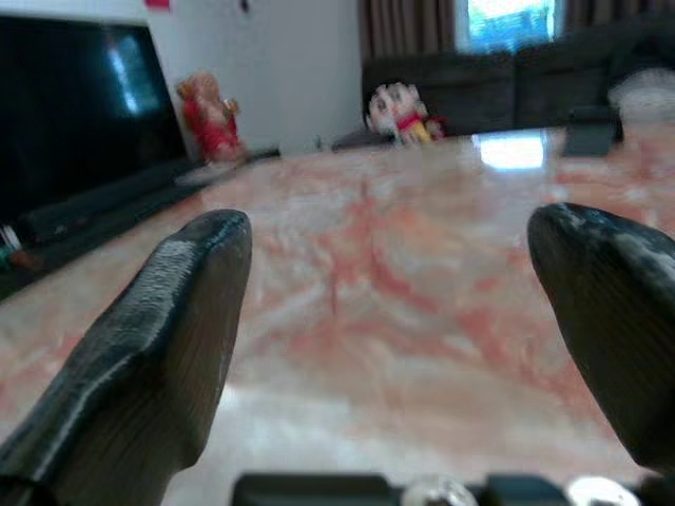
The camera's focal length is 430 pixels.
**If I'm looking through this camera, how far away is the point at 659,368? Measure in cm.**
About 6.3 centimeters

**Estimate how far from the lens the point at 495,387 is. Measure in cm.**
About 24.1 centimeters

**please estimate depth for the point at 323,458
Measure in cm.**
About 21.5 centimeters

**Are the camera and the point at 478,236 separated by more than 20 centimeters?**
Yes

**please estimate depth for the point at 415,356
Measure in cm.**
About 27.5 centimeters

